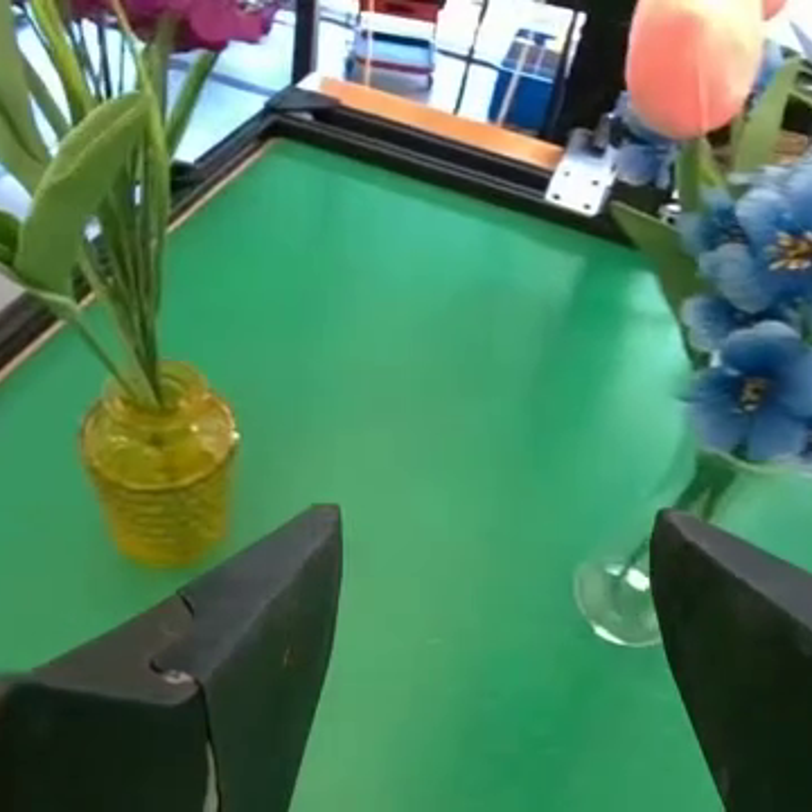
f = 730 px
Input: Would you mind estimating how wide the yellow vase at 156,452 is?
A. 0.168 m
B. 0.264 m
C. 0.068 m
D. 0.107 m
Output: C
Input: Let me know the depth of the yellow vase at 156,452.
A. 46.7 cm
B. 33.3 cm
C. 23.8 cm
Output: B
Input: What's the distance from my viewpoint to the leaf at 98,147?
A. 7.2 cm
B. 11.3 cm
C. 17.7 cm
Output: C
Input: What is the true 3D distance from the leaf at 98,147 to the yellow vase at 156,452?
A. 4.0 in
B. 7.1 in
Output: B
